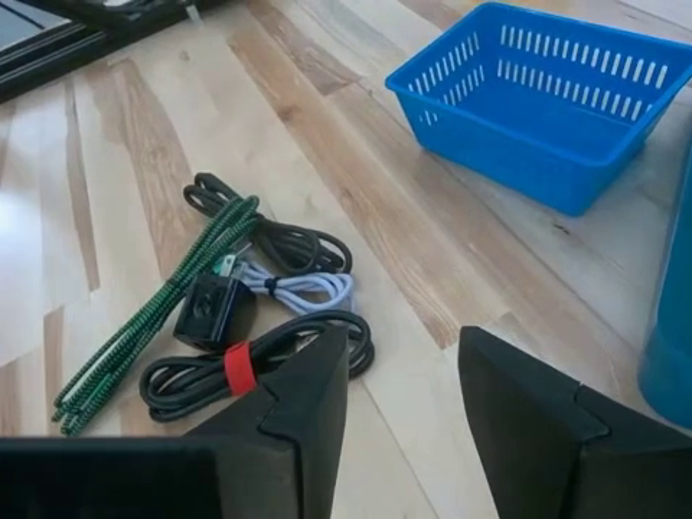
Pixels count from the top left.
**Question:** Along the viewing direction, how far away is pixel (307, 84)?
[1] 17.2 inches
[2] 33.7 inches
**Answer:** 1

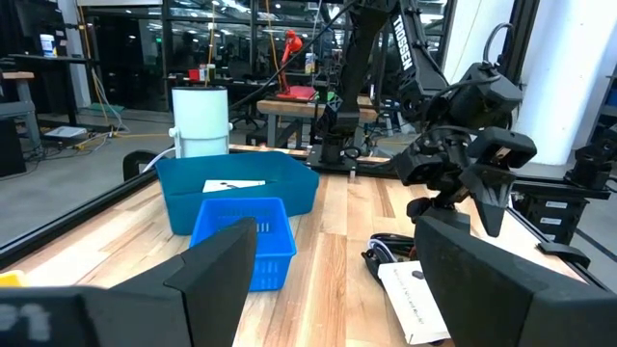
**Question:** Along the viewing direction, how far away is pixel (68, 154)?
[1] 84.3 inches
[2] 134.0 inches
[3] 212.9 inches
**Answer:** 2

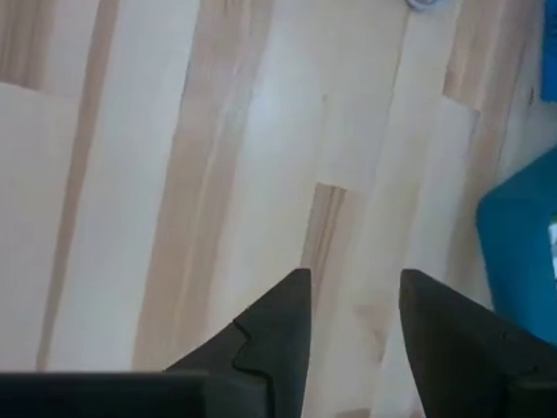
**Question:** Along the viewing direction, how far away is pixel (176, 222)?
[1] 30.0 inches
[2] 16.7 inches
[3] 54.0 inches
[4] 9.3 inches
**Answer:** 4

